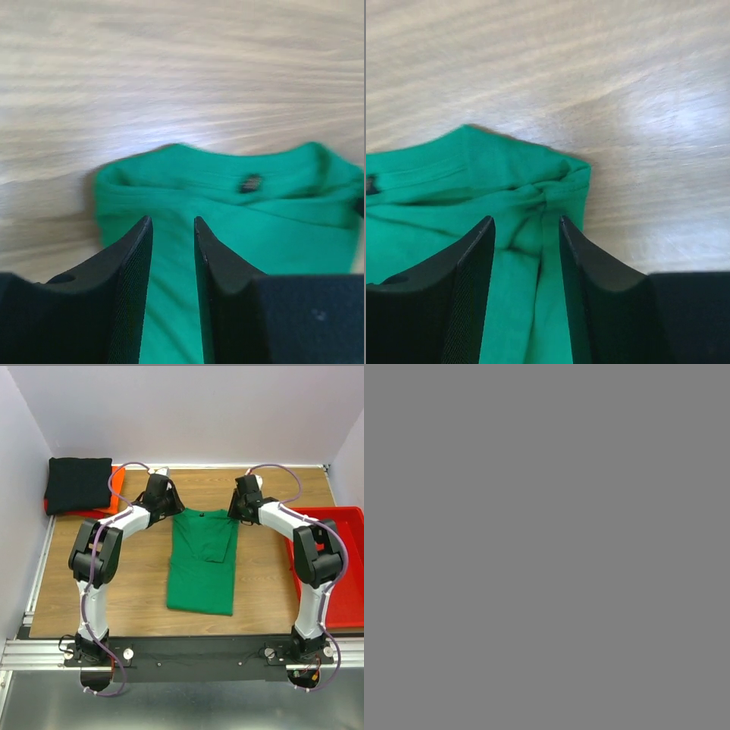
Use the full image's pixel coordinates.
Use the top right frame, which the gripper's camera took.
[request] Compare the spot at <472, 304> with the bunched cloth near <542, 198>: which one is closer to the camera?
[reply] spot at <472, 304>
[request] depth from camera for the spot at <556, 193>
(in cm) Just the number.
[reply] 17.2
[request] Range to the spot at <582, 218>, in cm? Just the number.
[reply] 17.8
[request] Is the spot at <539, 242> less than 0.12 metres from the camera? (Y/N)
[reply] N.
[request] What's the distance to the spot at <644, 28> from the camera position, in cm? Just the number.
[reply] 15.9
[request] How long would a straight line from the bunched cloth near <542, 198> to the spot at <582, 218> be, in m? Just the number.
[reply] 0.027
